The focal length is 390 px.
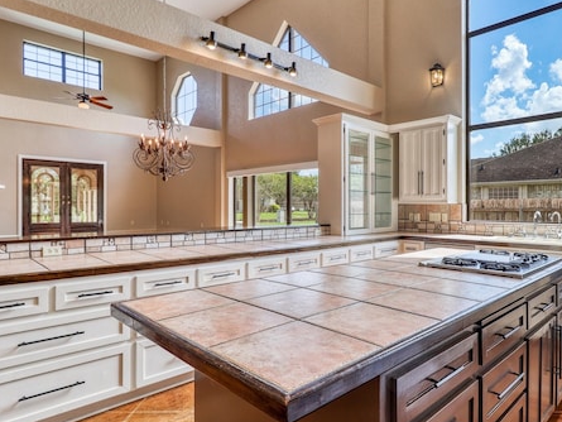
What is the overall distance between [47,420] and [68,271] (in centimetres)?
83

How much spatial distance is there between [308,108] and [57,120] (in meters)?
4.29

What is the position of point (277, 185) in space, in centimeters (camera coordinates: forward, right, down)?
(721, -5, -47)

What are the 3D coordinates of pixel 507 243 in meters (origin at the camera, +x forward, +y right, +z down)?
(3.56, 2.14, 0.31)

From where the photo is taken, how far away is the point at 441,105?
15.4 ft

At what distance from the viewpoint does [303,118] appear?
21.3 feet

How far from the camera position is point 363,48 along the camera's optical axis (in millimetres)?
5482

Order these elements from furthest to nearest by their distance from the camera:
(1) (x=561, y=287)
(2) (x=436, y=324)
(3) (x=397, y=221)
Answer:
(3) (x=397, y=221) > (1) (x=561, y=287) > (2) (x=436, y=324)

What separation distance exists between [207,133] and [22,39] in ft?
15.7

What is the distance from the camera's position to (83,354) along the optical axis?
2.24m

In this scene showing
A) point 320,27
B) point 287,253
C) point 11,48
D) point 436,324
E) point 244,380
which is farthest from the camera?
point 11,48

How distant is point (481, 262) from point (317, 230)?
2603mm

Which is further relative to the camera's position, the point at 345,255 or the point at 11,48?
the point at 11,48

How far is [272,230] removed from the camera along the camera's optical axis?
403cm

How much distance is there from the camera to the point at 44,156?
935 centimetres

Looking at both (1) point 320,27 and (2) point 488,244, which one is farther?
(1) point 320,27

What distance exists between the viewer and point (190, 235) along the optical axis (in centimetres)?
345

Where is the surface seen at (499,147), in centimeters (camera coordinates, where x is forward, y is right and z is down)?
(434, 251, -73)

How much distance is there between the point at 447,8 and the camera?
15.3ft

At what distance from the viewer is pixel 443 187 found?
435cm

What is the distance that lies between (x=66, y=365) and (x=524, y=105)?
4753 millimetres

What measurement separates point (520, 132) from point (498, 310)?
3.55 m

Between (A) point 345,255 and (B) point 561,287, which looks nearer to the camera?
(B) point 561,287
